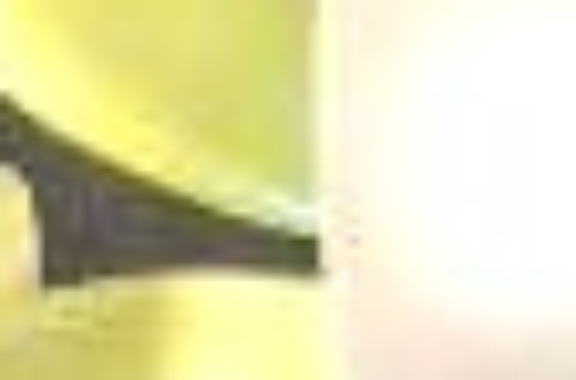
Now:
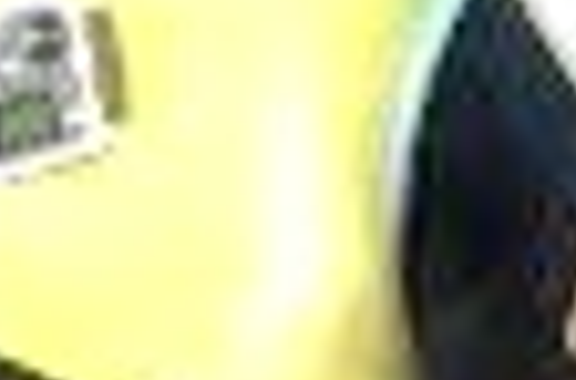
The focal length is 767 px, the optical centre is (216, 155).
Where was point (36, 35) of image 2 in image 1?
out of view
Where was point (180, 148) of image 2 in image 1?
out of view
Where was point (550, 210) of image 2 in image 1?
out of view
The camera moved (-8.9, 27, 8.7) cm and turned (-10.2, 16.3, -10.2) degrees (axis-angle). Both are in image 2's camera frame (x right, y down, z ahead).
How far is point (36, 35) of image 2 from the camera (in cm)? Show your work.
In image 1: out of view, so can't triangulate
Estimated depth ≈ 64.1 cm
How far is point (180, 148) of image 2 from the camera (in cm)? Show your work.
In image 1: out of view, so can't triangulate
Estimated depth ≈ 61.1 cm
